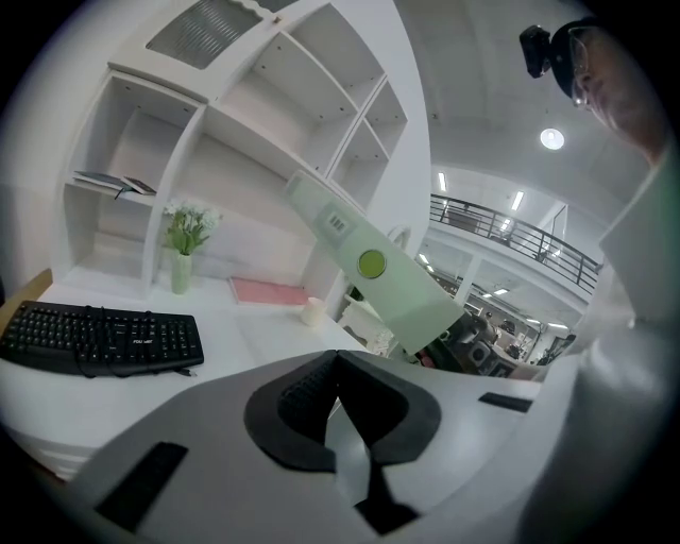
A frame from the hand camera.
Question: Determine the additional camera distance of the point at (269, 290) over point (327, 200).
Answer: 48.7 centimetres.

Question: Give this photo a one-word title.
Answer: Workspace

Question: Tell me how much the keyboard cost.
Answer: Can't tell from the photo.

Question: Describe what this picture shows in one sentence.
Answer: A fisheye view from a gripper shows a white desk with shelves, a black keyboard, a vase of flowers and a pale box, with a person at the right edge and a railed upper level behind.

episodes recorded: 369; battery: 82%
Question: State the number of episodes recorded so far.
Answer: 369 episodes

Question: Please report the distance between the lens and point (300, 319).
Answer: 60.9 centimetres.

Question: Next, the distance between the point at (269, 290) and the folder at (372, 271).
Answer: 64.0 centimetres.

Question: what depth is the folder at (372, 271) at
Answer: 15.4 centimetres.

